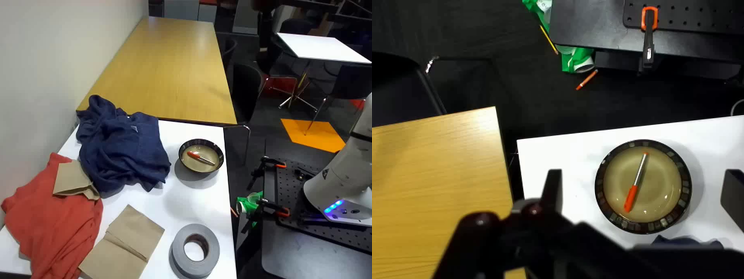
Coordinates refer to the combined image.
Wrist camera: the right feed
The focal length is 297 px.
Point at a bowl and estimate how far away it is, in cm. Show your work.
Location: (662, 182)
Edges: (595, 187), (691, 187)
Apparent span = 691 − 595 = 96 px
Actual span ≈ 19.9 cm
Depth = focal length × actual span ÷ apparent span = 297 × 19.9 ÷ 96 = 61.6 cm
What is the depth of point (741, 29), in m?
0.546
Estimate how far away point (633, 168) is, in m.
0.667
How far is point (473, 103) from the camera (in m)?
1.398
